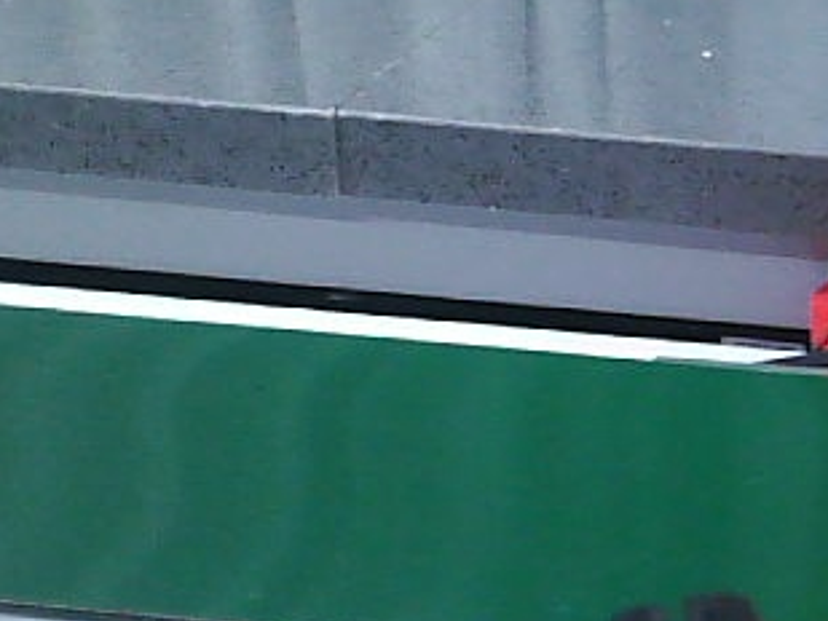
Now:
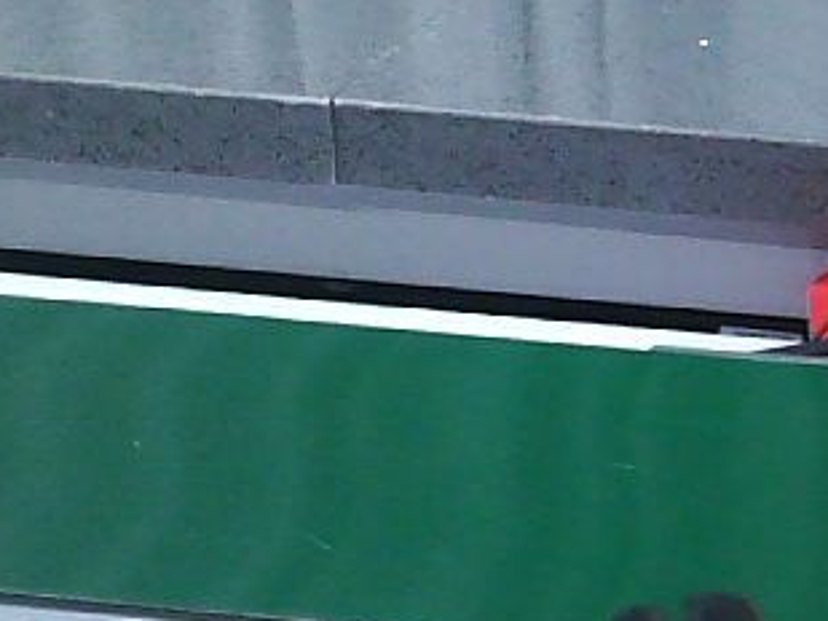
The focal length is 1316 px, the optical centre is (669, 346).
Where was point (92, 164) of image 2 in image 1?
[96, 175]
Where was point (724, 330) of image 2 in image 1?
[726, 340]
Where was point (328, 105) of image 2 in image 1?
[331, 117]
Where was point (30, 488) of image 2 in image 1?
[35, 498]
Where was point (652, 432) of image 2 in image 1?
[655, 443]
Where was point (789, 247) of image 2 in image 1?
[791, 258]
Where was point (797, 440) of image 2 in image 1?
[799, 451]
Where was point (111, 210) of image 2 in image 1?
[115, 220]
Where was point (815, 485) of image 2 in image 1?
[818, 496]
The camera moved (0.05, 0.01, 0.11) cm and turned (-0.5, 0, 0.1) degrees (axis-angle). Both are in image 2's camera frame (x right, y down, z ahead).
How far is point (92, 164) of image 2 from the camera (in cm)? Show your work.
In image 1: (96, 175)
Lens distortion: small
Corrected for the turn = (96, 175) rotated by (0.5, 0, -0.1) degrees = (95, 164)
Disparity in x = 95 - 92 = 3 px, too small to triangulate
Estimated depth ~ 59.0 cm
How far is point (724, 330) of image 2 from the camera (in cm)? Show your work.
In image 1: (726, 340)
Lens distortion: small
Corrected for the turn = (726, 340) rotated by (0.5, 0, -0.1) degrees = (726, 328)
Disparity in x = 726 - 724 = 2 px, too small to triangulate
Estimated depth ~ 61.1 cm
